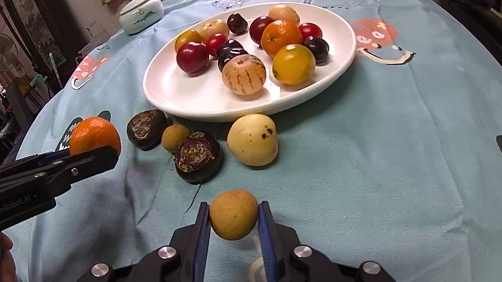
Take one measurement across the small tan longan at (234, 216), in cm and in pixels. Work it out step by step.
True span ≈ 2.6 cm
Edges: (234, 189), (234, 240)
Span in the image = 240 - 189 = 51 px
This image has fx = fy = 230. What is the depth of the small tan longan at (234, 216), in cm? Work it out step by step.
Depth = focal length * true span / span in the image = 230 * 2.6 / 51 = 11.7 cm
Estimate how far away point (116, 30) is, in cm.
129.5
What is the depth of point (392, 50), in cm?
21.4
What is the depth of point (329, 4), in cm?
32.9
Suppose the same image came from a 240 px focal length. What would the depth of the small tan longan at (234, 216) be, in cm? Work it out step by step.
Depth = focal length * true span / span in the image = 240 * 2.6 / 51 = 12.2 cm
